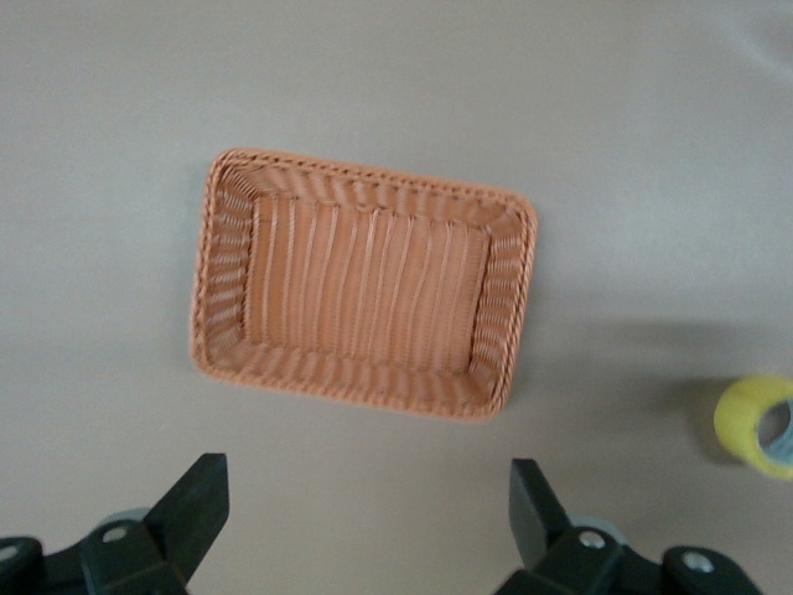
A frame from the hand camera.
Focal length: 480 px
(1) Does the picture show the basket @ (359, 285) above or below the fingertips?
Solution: above
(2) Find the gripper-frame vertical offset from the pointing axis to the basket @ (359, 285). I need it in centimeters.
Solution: up: 4.7
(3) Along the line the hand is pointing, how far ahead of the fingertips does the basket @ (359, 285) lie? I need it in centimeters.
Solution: 39.8
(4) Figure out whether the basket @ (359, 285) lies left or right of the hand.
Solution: left
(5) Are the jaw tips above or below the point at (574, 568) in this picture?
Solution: above
